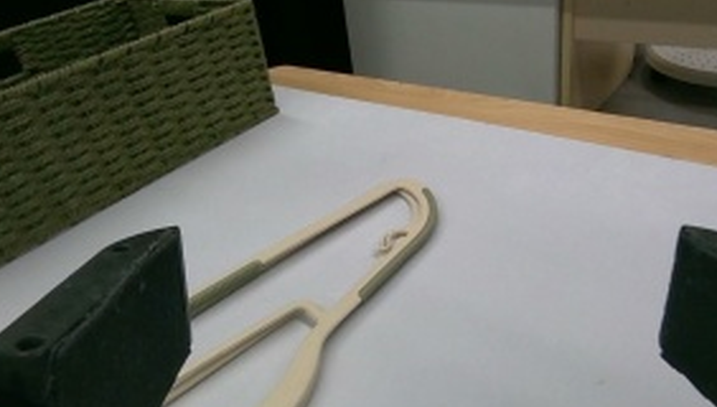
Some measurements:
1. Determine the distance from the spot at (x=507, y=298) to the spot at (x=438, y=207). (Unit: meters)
0.11
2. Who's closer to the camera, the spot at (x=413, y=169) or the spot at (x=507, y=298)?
spot at (x=507, y=298)
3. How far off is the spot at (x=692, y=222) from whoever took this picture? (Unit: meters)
0.34
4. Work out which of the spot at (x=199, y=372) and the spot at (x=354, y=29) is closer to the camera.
spot at (x=199, y=372)
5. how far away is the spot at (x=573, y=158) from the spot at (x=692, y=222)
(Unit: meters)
0.11
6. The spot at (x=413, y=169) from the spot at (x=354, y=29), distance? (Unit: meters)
1.53
